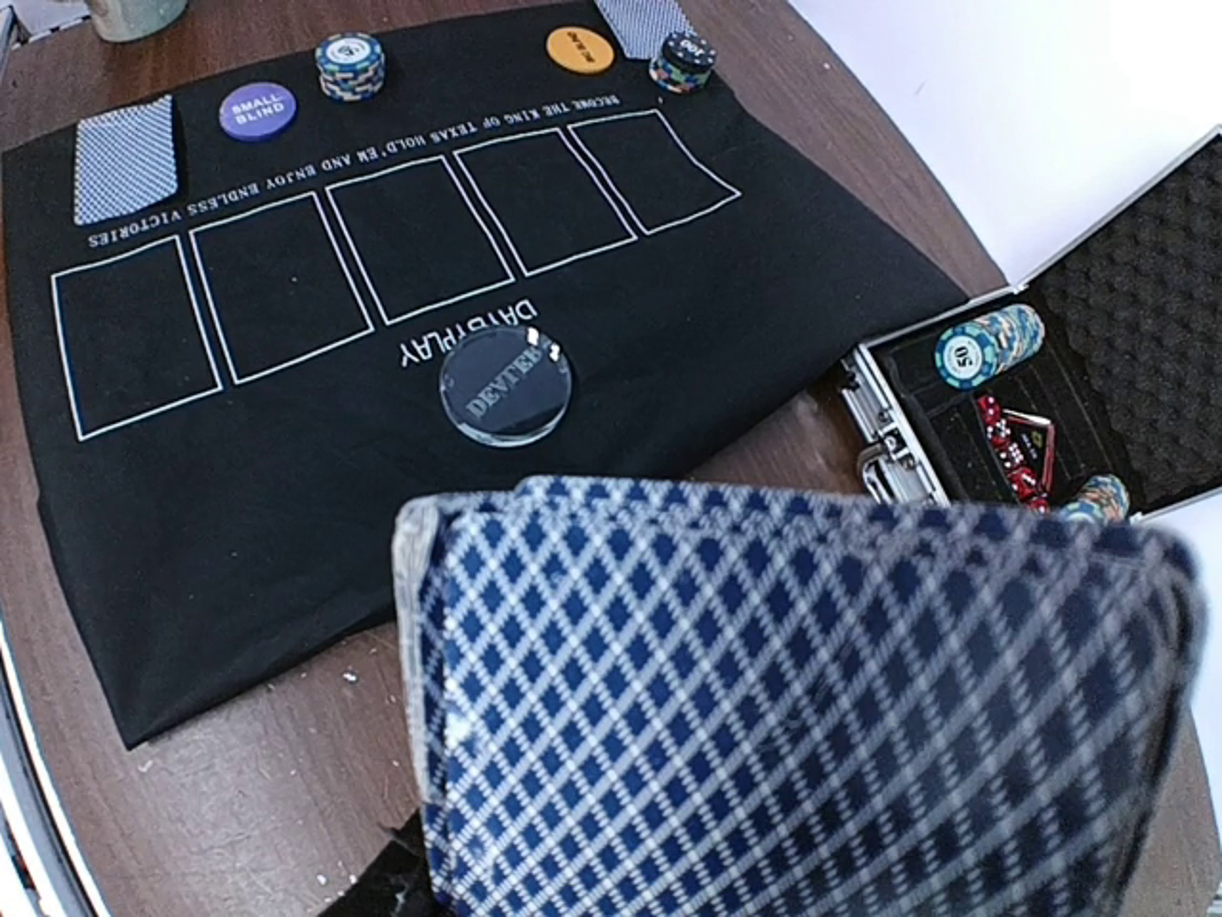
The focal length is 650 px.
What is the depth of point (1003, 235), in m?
0.462
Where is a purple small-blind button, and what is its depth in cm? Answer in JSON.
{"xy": [258, 113], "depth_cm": 30.2}
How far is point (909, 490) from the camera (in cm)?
32.5
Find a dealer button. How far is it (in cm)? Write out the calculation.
Position in the image: (506, 383)
Edge pixels: (440, 386), (571, 386)
Size in pixels = 571 - 440 = 131 px
True size ~ 6.0 cm
Distance = focal length * true size / size in pixels = 650 * 6.0 / 131 = 29.8 cm
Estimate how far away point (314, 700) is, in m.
0.228
